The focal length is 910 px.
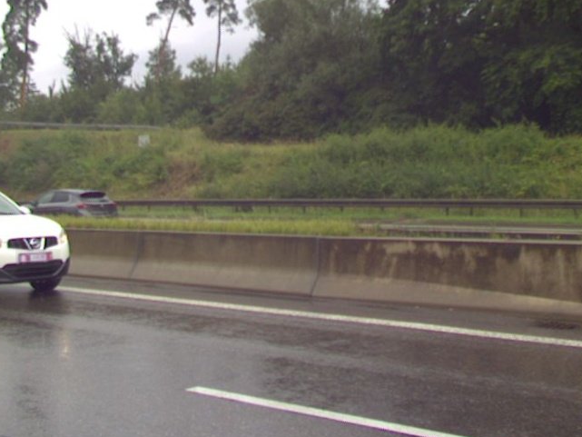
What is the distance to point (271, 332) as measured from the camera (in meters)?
12.5

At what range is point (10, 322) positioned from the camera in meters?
12.6

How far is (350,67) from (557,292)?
4806cm

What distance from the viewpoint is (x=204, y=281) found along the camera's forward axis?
13.2 meters

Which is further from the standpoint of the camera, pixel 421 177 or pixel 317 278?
pixel 421 177

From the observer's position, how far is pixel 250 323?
505 inches

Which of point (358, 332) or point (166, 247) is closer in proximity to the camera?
point (358, 332)

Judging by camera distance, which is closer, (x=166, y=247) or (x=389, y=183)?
(x=166, y=247)

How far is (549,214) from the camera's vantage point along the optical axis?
33.5 m

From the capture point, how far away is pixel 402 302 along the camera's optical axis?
438 inches

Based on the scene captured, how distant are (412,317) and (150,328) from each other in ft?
15.6

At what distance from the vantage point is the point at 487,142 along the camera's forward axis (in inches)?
1597

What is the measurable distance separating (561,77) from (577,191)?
8.64m

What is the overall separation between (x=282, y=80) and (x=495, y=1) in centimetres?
1754

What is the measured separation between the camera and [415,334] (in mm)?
11164

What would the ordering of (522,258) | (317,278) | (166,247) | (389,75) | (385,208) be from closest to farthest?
(522,258), (317,278), (166,247), (385,208), (389,75)

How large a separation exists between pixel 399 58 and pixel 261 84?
1370 cm

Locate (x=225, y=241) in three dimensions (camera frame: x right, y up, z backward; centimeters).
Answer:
(-96, -31, -1315)

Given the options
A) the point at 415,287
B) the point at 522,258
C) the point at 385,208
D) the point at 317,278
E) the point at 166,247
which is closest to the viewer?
the point at 522,258

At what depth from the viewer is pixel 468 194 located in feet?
127

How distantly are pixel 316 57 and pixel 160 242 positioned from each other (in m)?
47.0

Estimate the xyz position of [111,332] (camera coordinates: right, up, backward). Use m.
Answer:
(-2.93, -1.80, -14.66)

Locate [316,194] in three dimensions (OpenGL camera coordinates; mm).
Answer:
(1195, 1114, -43540)
